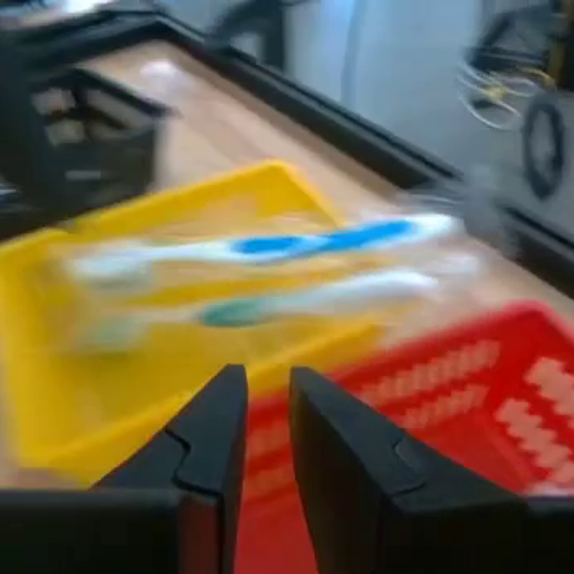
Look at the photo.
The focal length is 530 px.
Does the ray from the fingers go within 40 mm of the toothbrush at (117, 268)?
No
How far ahead of your fingertips is the toothbrush at (117, 268), counting only the way the gripper faces? I need it in millimeters. No need to be exact. Leave out the unit.
122
